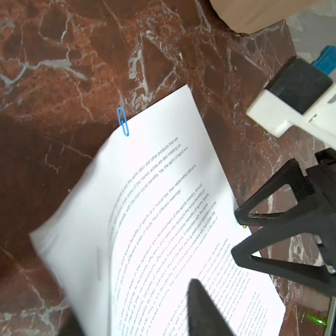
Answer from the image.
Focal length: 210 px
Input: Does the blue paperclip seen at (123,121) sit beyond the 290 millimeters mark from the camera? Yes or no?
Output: no
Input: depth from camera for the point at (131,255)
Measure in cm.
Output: 15.3
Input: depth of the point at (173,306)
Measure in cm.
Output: 17.3
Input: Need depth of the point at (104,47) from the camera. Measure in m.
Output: 0.159
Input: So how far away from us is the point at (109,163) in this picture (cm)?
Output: 14.9
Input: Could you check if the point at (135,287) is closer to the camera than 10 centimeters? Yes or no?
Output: no
